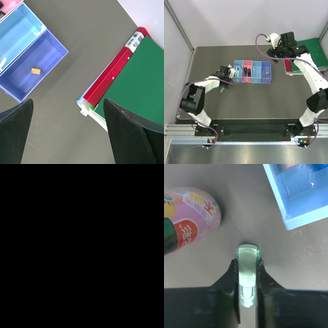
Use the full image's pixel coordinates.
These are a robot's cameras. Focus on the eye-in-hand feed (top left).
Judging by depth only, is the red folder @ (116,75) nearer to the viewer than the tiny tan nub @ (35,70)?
No
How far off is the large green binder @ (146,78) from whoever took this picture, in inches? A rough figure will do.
18 inches
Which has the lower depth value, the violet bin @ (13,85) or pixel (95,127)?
The violet bin @ (13,85)
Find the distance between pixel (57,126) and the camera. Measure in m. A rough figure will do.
0.40 metres
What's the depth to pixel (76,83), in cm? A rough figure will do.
42 centimetres
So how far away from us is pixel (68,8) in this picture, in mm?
387 millimetres
